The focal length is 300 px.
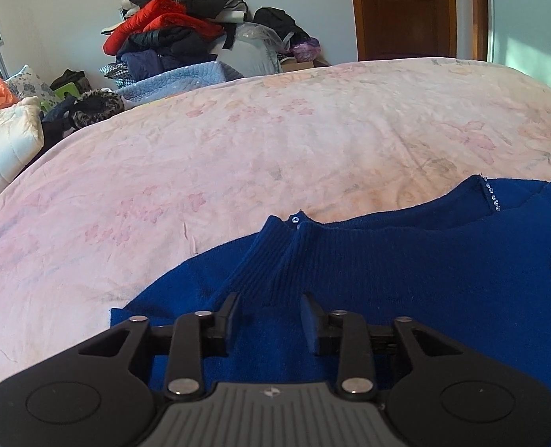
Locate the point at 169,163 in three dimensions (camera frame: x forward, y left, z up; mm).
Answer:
(350, 133, 76)

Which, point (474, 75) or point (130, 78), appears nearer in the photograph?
point (474, 75)

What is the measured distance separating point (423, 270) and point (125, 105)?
80.6 cm

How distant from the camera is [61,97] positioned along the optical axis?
1.732 metres

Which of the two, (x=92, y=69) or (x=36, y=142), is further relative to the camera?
(x=92, y=69)

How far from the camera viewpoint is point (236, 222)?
25.1 cm

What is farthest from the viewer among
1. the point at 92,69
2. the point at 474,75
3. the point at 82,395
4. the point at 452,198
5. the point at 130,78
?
the point at 92,69

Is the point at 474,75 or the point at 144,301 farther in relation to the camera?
the point at 474,75

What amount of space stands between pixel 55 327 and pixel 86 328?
1.58 inches

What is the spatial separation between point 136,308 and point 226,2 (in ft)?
6.327

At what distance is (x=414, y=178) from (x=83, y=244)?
0.339 m

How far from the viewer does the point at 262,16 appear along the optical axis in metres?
1.719

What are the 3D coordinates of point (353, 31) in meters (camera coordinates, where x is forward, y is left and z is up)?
(1.905, -0.613, 1.504)

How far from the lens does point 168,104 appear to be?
0.544m

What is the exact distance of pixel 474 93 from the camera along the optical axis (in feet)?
1.297

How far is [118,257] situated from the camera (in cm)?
24.1

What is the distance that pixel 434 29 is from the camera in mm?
1784

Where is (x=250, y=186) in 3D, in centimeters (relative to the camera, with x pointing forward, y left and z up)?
(28.6, 2.4, 3.6)

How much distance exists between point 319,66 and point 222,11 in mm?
806

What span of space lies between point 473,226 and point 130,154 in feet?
1.416

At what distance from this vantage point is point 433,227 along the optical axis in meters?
0.209

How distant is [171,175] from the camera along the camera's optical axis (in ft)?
1.069

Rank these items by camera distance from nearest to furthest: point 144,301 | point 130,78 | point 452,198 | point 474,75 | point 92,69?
point 144,301 < point 452,198 < point 474,75 < point 130,78 < point 92,69
